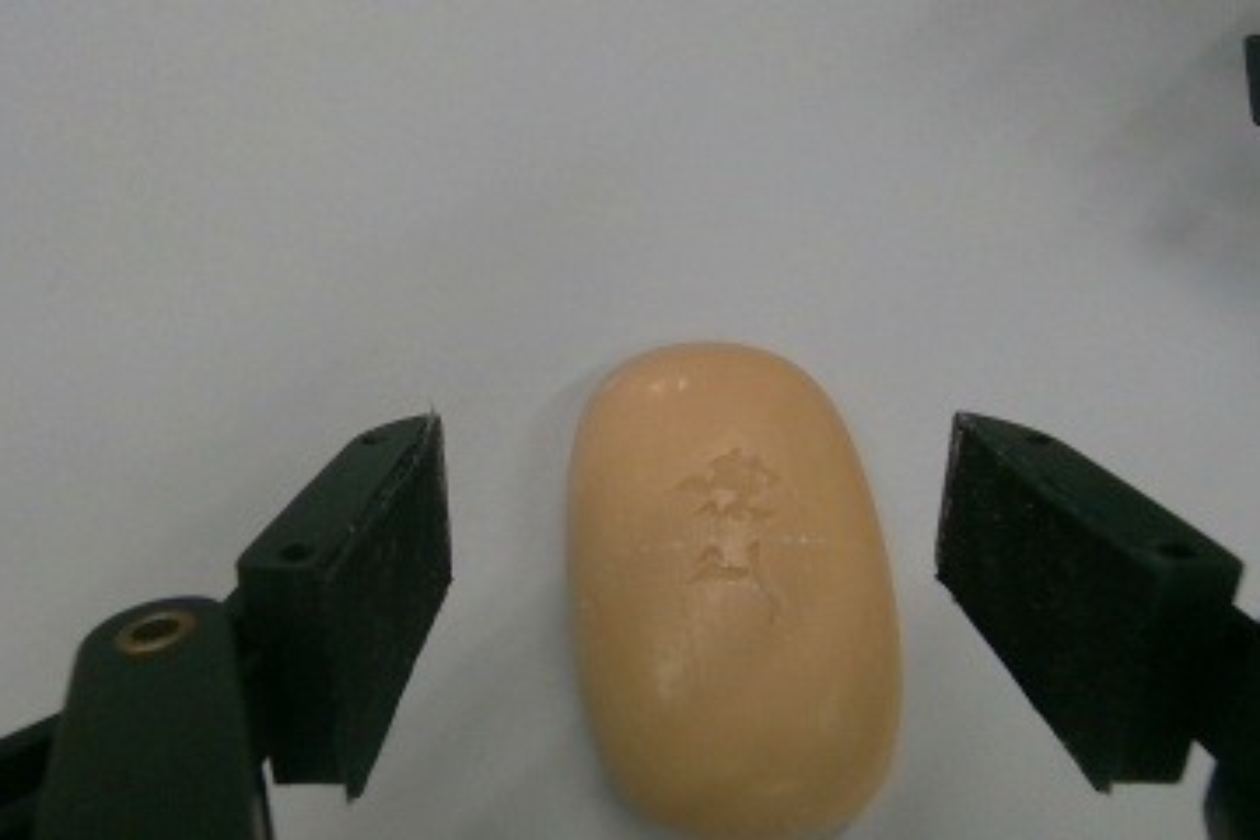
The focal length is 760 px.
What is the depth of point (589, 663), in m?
0.126
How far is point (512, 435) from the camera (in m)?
0.166
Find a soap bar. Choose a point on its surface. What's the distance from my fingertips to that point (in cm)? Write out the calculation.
Where the fingertips would meet: pixel (681, 470), depth ≈ 11.4 cm
Soap bar: pixel (733, 593), depth ≈ 12.4 cm
Ahead = object depth - fingertip depth = 12.4 - 11.4 = 1.0 cm
Right of the fingertips ≈ 1.0 cm
Down from the fingertips ≈ 2.1 cm
Distance = √(ahead² + right² + down²) = √(1.0² + 1.0² + 2.1²) = 2.5 cm
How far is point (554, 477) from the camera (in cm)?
16.1
